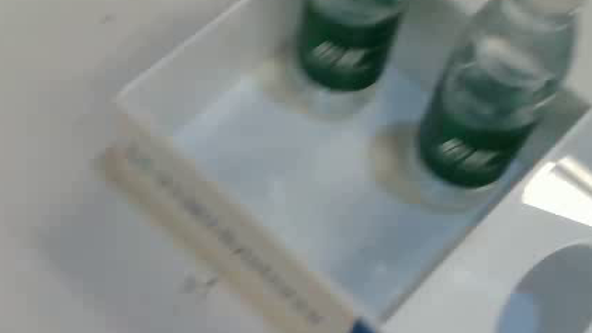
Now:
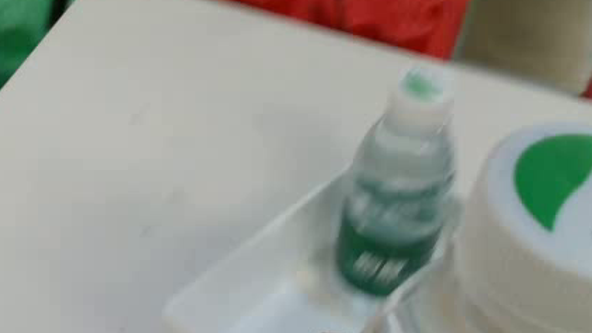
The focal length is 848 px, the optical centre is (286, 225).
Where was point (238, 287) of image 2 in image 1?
[197, 77]
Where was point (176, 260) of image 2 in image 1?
[134, 52]
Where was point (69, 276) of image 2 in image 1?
[23, 67]
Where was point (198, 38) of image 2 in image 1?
out of view
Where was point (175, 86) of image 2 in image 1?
out of view
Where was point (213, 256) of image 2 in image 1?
[172, 48]
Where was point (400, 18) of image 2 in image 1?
out of view
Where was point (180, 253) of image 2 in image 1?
[138, 45]
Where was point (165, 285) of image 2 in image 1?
[123, 78]
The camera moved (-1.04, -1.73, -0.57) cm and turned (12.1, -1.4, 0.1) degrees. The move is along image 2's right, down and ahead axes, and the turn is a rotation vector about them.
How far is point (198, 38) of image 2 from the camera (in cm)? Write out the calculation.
Match in image 1: out of view, so can't triangulate
Depth by eye ~ 74.0 cm
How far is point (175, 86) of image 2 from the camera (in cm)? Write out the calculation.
Match in image 1: out of view, so can't triangulate
Depth by eye ~ 69.6 cm
